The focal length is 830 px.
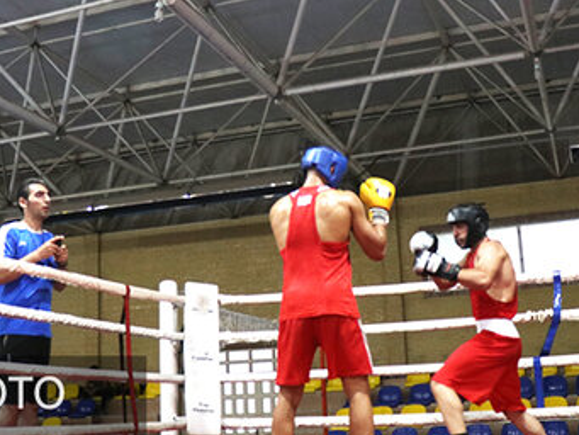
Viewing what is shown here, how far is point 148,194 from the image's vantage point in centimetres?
1249

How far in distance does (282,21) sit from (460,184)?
4490mm

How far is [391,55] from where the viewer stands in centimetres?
1107

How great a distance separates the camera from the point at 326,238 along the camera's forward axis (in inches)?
127

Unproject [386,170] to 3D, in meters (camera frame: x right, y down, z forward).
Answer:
(1.54, -0.75, 13.27)

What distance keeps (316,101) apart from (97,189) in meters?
4.36

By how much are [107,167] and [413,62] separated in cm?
591

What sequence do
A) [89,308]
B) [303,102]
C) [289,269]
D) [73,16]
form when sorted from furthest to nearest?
[89,308] → [303,102] → [73,16] → [289,269]

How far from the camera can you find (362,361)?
10.4 feet

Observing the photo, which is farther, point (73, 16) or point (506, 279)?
point (73, 16)

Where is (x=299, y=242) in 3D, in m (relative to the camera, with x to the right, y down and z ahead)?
(0.04, 0.10, 3.25)

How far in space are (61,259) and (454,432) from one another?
1890 millimetres

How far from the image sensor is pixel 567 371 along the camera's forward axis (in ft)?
39.4

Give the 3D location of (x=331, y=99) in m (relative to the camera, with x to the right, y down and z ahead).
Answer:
(0.64, -1.77, 12.46)

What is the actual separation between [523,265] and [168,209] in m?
5.79

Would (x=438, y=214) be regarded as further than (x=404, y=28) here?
Yes

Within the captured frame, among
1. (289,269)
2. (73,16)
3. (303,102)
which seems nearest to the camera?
(289,269)

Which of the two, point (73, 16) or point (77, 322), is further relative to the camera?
point (73, 16)

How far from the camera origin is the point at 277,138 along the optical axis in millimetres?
13481

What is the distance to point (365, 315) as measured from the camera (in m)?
13.1

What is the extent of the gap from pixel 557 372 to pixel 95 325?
9294mm

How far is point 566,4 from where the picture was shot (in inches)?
396

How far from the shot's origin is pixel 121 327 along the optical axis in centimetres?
389
